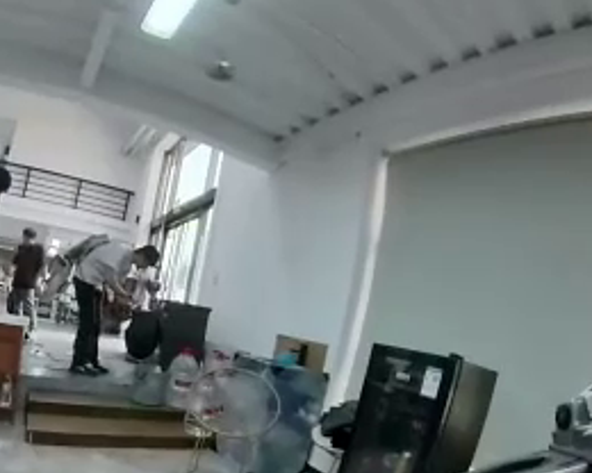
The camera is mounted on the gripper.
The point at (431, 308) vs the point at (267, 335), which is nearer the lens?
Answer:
Measured from the camera, the closer of the point at (431, 308) and the point at (267, 335) is the point at (431, 308).
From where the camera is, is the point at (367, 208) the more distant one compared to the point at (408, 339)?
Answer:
Yes.
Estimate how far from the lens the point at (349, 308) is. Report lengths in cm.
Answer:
The distance between the camera and the point at (349, 308) comes out to 263cm.
